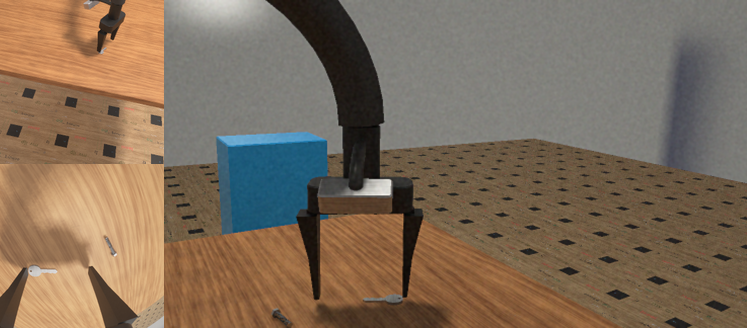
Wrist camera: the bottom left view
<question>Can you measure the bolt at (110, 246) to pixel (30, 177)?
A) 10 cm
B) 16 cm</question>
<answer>B</answer>
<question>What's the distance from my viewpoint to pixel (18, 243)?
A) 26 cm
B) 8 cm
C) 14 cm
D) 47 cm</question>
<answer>C</answer>
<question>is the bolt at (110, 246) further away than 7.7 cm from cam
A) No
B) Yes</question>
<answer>B</answer>
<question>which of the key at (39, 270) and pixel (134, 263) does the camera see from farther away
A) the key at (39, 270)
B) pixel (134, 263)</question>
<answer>B</answer>
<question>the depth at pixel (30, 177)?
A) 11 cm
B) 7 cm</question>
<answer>A</answer>
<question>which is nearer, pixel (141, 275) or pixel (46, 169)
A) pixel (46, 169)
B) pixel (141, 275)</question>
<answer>A</answer>
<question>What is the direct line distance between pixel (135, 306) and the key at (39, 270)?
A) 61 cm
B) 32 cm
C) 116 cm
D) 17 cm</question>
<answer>B</answer>
